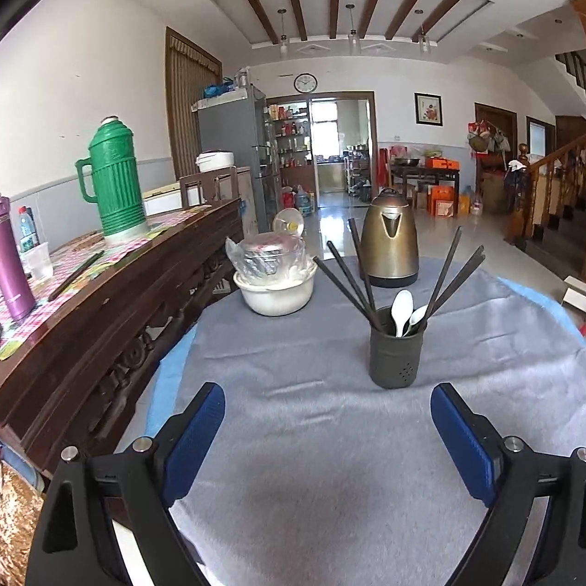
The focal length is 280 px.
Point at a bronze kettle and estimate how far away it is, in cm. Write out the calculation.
Position in the image: (389, 243)
Edge pixels: (383, 189), (391, 288)
Span in pixels = sqrt((391 - 383)^2 + (288 - 189)^2) = 99 px
Physical span: about 24.1 cm
Depth = focal length * physical span / span in pixels = 280 * 24.1 / 99 = 68.2 cm
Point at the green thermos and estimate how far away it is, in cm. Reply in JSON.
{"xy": [114, 176], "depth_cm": 47.4}
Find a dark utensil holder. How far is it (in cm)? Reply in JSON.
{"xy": [393, 356], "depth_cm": 37.1}
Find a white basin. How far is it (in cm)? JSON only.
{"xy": [276, 292], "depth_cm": 55.4}
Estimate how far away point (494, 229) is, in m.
3.278
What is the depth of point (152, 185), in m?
1.763
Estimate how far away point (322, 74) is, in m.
3.342
